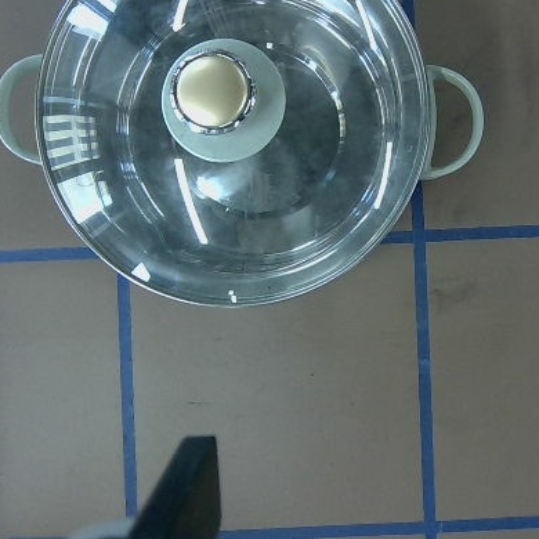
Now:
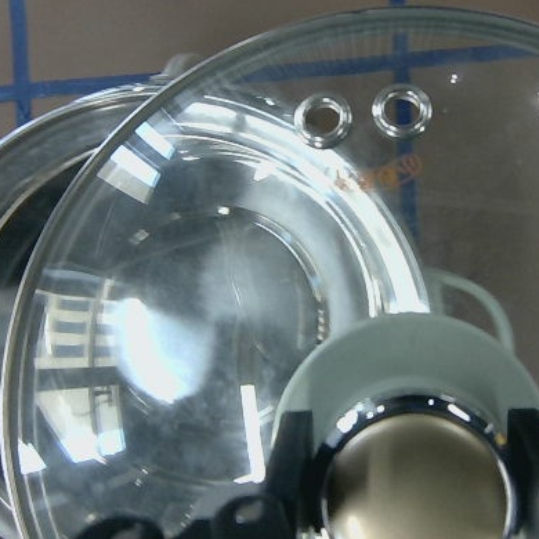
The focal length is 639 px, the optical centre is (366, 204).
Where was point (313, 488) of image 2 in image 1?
moved
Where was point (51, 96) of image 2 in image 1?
out of view
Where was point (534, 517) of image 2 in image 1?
on the gripper
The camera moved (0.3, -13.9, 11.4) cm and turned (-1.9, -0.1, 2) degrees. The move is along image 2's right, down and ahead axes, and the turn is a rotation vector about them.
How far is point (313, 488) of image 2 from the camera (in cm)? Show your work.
In image 1: it moved, so can't triangulate
Depth by eye ≈ 13.9 cm
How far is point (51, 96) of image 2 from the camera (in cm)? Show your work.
In image 1: out of view, so can't triangulate
Depth by eye ≈ 40.8 cm
